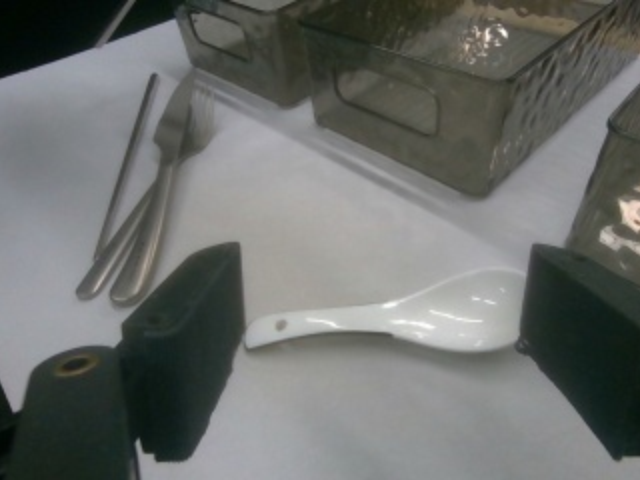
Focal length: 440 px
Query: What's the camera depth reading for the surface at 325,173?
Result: 297 millimetres
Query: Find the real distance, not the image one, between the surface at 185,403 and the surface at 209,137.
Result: 296 millimetres
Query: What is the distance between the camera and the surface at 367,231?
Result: 254 millimetres
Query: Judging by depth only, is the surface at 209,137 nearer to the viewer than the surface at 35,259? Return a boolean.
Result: false
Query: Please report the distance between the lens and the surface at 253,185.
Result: 296 millimetres
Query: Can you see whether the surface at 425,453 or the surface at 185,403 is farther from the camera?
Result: the surface at 425,453
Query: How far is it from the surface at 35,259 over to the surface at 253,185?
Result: 138 millimetres
